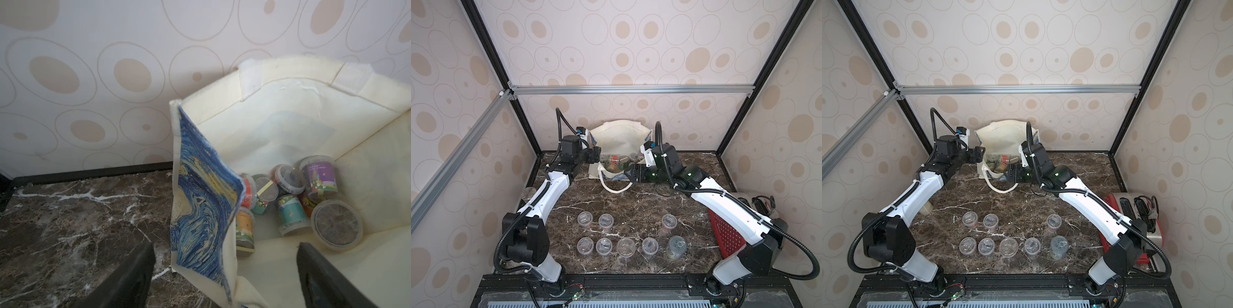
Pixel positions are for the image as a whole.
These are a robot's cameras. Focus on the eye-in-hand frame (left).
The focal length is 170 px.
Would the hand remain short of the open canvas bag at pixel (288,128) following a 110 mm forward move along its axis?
Yes.

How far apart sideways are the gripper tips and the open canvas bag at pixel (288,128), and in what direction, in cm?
10.9 right

